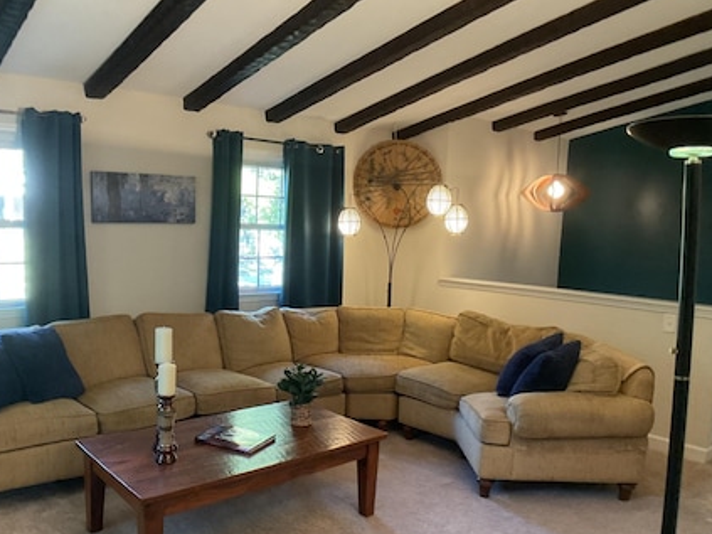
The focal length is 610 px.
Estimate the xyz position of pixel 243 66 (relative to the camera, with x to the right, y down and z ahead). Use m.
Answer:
(-0.72, -1.25, 3.89)

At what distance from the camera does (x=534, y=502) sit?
3.36 meters

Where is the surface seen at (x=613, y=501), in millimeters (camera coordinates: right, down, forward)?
(1410, 1296, 3434)

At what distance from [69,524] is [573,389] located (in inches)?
109

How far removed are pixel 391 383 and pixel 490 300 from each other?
54.8 inches

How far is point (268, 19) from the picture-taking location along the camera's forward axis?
3.50 meters

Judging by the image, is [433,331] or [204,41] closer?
[204,41]

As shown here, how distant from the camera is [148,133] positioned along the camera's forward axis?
4.35m

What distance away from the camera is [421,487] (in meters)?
3.45

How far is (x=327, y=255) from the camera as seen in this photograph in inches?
206

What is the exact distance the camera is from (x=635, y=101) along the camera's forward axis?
5928mm

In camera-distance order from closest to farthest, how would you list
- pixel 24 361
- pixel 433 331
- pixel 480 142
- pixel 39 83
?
1. pixel 24 361
2. pixel 39 83
3. pixel 433 331
4. pixel 480 142

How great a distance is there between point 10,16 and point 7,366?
1756mm

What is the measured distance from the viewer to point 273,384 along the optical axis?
399cm

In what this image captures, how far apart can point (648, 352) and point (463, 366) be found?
123cm

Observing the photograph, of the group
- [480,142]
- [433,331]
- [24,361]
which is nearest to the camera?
[24,361]

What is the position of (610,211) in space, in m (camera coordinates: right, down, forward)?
(2.64, -0.56, 6.74)

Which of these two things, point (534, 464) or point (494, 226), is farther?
point (494, 226)

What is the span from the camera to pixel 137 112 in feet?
14.1

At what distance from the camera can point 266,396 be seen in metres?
3.88

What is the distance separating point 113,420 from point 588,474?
261cm

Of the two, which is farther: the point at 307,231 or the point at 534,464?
the point at 307,231

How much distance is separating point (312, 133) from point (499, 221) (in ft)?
7.40
